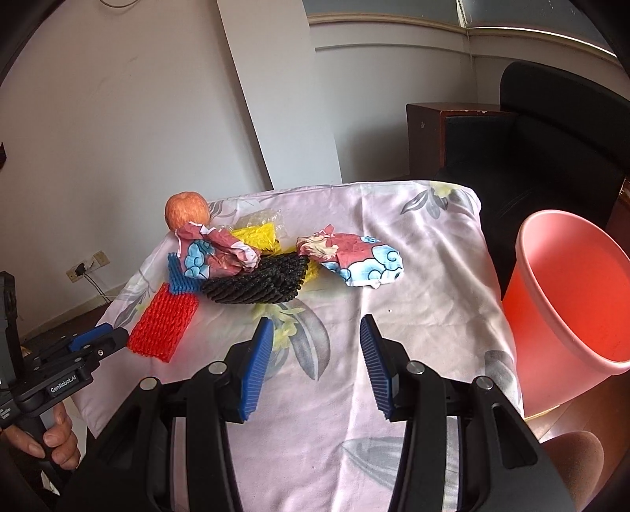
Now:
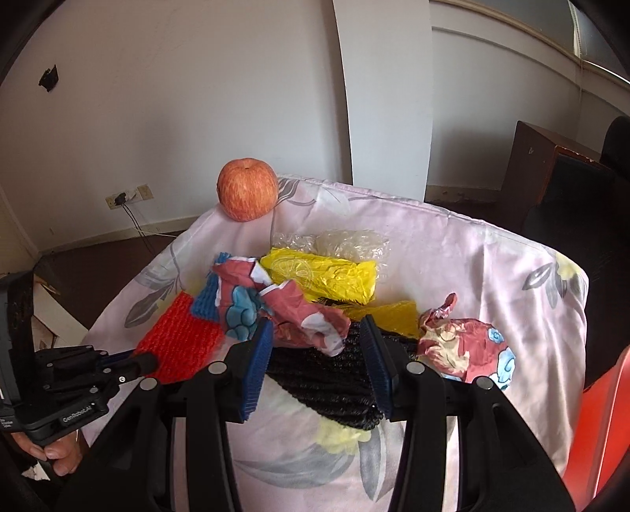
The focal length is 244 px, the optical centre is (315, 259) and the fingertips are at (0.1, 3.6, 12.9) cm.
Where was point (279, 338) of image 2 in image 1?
[218, 269]
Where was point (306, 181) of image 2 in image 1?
[228, 199]
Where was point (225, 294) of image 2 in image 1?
[183, 250]
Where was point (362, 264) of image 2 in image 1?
[264, 225]
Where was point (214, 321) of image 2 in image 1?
[191, 293]
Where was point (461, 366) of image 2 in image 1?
[330, 252]
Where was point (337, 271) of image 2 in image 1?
[249, 233]
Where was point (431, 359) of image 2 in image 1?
[308, 254]
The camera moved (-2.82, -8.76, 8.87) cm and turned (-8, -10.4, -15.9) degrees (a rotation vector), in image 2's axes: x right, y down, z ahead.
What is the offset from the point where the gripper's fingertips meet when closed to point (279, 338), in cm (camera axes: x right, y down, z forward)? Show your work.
Same point in image 1: (218, 269)
Lens distortion: small
Corrected for the turn = (218, 269) rotated by (8, 10.4, 15.9) degrees = (271, 216)
Shift in y = 216 - 338 = -122 px
Pixels from centre = 216 - 259 = -43 px
Depth = (focal length * move down - pixels from centre * move ahead) / shift = (244 * (-8.76) - (-43) * 8.87) / (-122) = (-2137.44 - (-381.41)) / (-122) = -1756.03 / (-122) = 14.4 cm
Right of the camera ≈ -2.3 cm
Down from the camera ≈ 4.9 cm
Offset = (right, down, depth) - fingertips = (-2.3, 4.9, 14.4) - (0.1, 3.6, 12.9) = (-2.4, 1.3, 1.5) cm
Between the fingers? maybe
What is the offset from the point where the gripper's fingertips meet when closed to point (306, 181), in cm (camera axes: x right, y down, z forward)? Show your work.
Same point in image 1: (228, 199)
Lens distortion: too large to triangulate
Estimated depth ≈ 32.2 cm
Right of the camera ≈ -1.3 cm
Down from the camera ≈ -10.7 cm
Offset = (right, down, depth) - fingertips = (-1.3, -10.7, 32.2) - (0.1, 3.6, 12.9) = (-1.4, -14.3, 19.3) cm
Between the fingers? no
